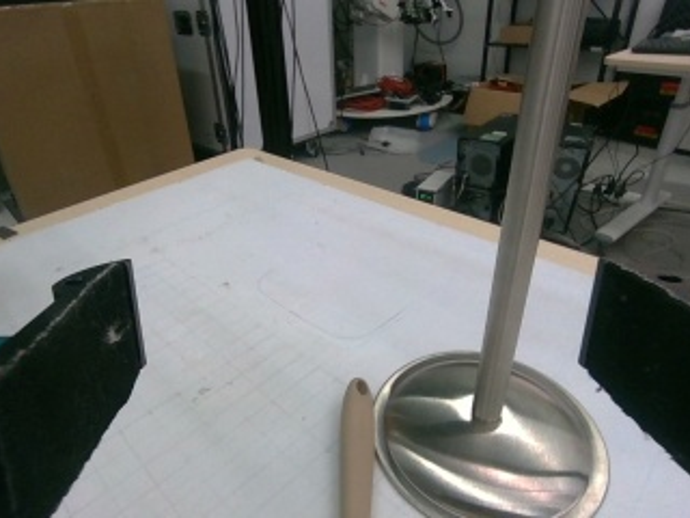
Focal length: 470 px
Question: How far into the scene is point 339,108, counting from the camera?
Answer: 295.2 cm

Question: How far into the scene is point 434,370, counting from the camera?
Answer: 36.3 cm

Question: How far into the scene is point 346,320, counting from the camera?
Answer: 42.2 cm

